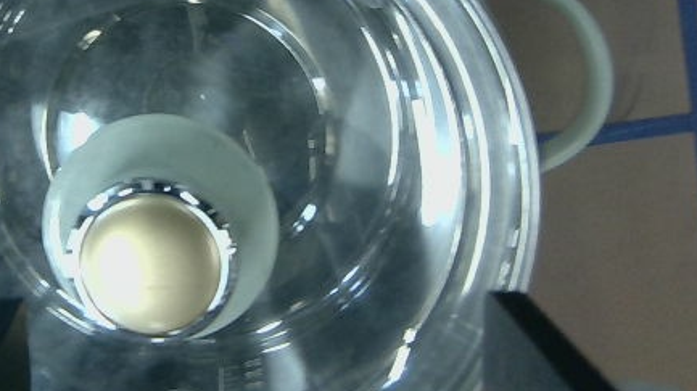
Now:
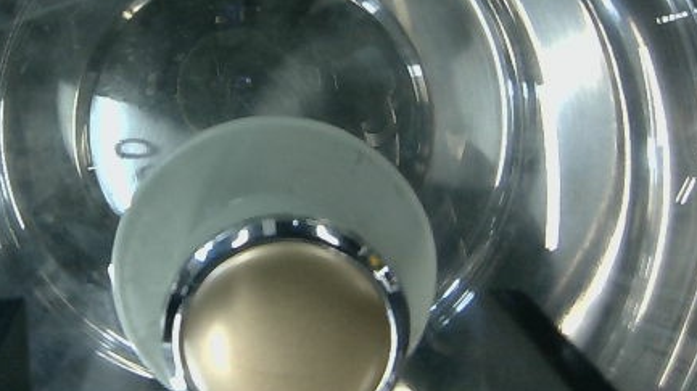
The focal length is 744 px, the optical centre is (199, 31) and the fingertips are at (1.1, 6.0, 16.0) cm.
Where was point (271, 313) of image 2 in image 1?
[143, 243]
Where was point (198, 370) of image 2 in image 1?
[89, 277]
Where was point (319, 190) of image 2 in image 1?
[187, 164]
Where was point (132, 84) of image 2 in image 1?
[90, 97]
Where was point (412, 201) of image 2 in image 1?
[259, 177]
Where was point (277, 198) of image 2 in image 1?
[156, 168]
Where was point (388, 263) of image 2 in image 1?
[230, 219]
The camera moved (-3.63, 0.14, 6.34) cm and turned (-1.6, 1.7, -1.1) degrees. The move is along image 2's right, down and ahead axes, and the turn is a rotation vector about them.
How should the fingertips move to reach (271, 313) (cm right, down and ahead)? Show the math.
Match in image 1: (143, 243)
Lens distortion: small
Corrected for the turn = (143, 243) rotated by (1.6, -1.7, 1.1) degrees = (117, 220)
Shift in x = 117 - 271 = -154 px
Pixels from centre = 117 - 199 = -82 px
Depth = (focal length × move right - pixels from centre × move ahead) / shift = (744 × (-3.63) - (-82) × 6.34) / (-154) = (-2700.72 - (-519.88)) / (-154) = -2180.84 / (-154) = 14.2 cm
Right of the camera = (x - centre x) × depth / focal length = (271 - 199) × 14.2 / 744 = 1.4 cm
Down from the camera = (y - centre y) × depth / focal length = (313 - 31) × 14.2 / 744 = 5.4 cm
Offset = (right, down, depth) - fingertips = (1.4, 5.4, 14.2) - (1.1, 6.0, 16.0) = (0.3, -0.6, -1.8) cm
Would closing now pinch that exact spot? yes
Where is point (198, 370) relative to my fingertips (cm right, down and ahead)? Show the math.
Match in image 1: (89, 277)
Lens distortion: small
Corrected for the turn = (89, 277) rotated by (1.6, -1.7, 1.1) degrees = (63, 253)
Shift in x = 63 - 198 = -135 px
Pixels from centre = 63 - 199 = -136 px
Depth = (focal length × move right - pixels from centre × move ahead) / shift = (744 × (-3.63) - (-136) × 6.34) / (-135) = (-2700.72 - (-862.24)) / (-135) = -1838.48 / (-135) = 13.6 cm
Right of the camera = (x - centre x) × depth / focal length = (198 - 199) × 13.6 / 744 = 0.0 cm
Down from the camera = (y - centre y) × depth / focal length = (370 - 31) × 13.6 / 744 = 6.2 cm
Offset = (right, down, depth) - fingertips = (0.0, 6.2, 13.6) - (1.1, 6.0, 16.0) = (-1.1, 0.2, -2.4) cm
Would closing now pinch that exact spot? yes
